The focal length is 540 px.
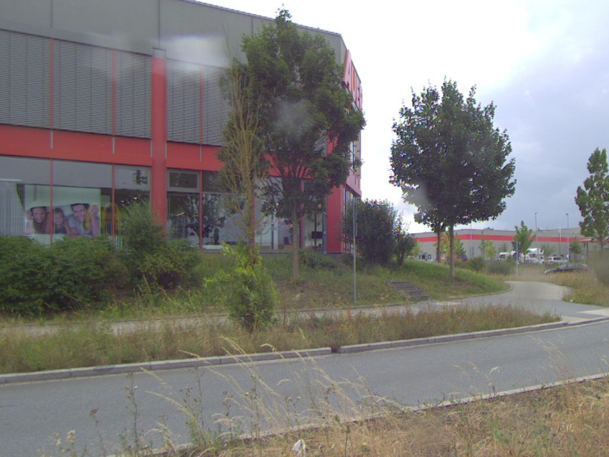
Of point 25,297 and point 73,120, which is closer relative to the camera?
point 25,297

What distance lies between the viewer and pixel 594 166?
24.0 m

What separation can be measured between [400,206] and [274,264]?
7.18 m

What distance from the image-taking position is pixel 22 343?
8066mm

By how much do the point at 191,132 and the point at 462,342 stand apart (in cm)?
1747

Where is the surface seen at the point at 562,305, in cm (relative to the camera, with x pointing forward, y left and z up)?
(1558, -773, -221)

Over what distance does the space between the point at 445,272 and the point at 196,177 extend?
454 inches

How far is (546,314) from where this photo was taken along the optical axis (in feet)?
41.8

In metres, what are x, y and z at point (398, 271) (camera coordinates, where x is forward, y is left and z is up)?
(22.53, -3.98, -1.72)

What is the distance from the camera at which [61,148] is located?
2198cm

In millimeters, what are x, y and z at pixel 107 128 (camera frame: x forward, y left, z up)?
(22756, 7887, 3855)

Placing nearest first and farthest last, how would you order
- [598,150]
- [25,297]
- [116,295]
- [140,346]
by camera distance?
[140,346] → [25,297] → [116,295] → [598,150]

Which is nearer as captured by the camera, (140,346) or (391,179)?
(140,346)

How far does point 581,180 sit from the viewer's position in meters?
24.2

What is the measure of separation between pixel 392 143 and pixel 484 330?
1186 centimetres

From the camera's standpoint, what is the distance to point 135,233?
1627 cm

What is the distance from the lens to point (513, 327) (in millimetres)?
11817

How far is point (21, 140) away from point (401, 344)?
17.9 metres

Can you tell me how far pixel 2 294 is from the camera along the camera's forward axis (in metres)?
13.7

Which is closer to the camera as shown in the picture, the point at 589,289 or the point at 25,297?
the point at 25,297

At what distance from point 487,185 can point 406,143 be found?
152 inches

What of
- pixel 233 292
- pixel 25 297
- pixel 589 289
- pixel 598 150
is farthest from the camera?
pixel 598 150

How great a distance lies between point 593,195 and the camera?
23.6 meters
